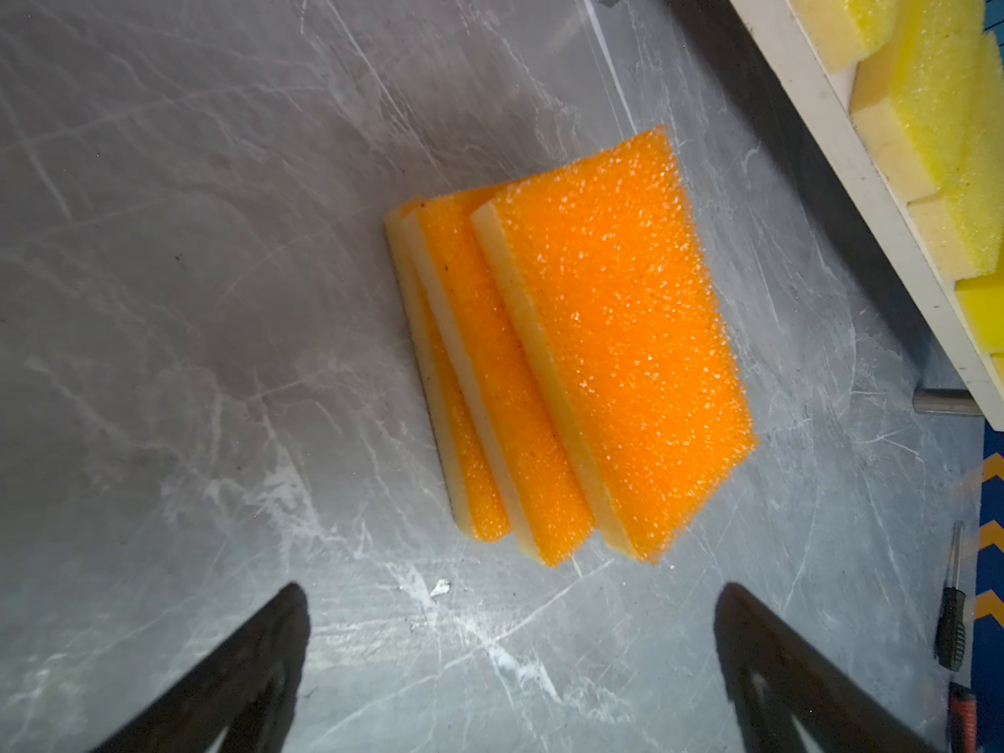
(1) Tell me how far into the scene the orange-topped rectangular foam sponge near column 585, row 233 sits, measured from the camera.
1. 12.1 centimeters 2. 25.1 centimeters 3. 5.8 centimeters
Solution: 1
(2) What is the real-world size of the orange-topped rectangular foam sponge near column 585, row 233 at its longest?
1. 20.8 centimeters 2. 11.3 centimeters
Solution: 2
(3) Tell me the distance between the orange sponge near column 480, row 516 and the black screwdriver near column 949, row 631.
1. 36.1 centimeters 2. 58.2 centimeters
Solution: 2
